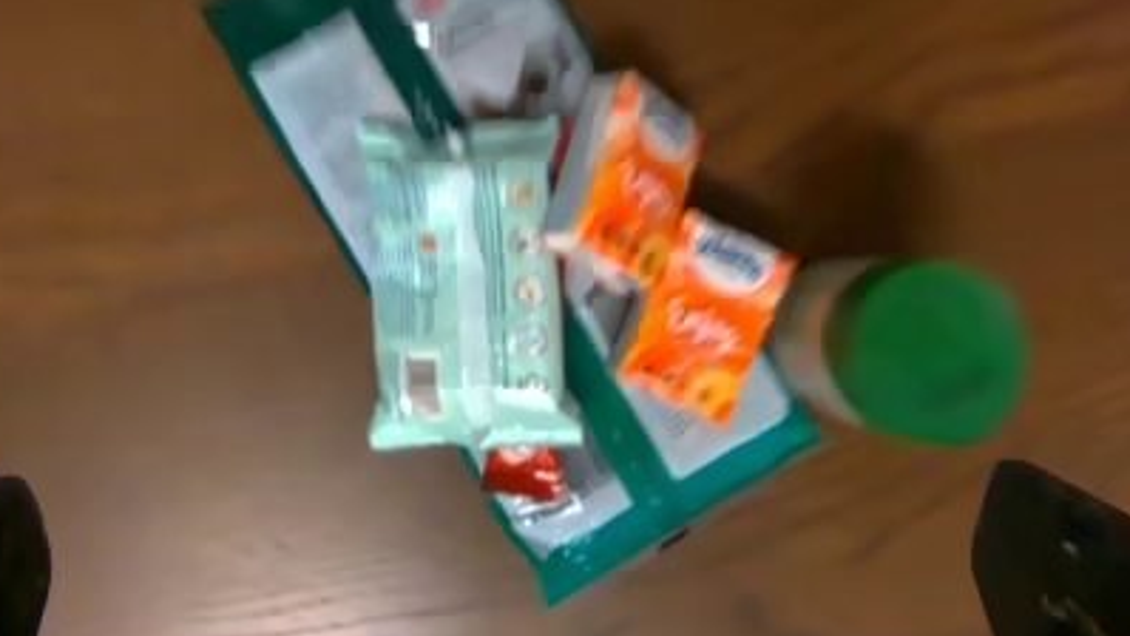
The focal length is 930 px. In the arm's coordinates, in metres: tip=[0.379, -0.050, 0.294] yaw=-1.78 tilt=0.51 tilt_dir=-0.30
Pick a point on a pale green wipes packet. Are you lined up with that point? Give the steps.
Pale green wipes packet: at (461, 265)
Going straight down, the gripper lands at: (461, 360)
Error right in the image ≈ -0.001 m
Error up in the image ≈ 0.038 m
Image right, in the arm's axes = (cos(yaw), sin(yaw)) = (cos(-1.78), sin(-1.78)) = (-0.208, -0.978)
Image up, in the arm's axes = (-sin(yaw), cos(yaw)) = (0.978, -0.208)
Move = error right × image right + error up × image up = -0.001 × (-0.208, -0.978) + 0.038 × (0.978, -0.208) = (0.037, -0.007) m
Goal = tip + move = (0.379, -0.050) + (0.037, -0.007) = (0.416, -0.057) m
Length of the move = √(0.037² + (-0.007)²) = 0.038 m
Lined up (within 0.02 m)? 0.038 ≥ 0.02, so no
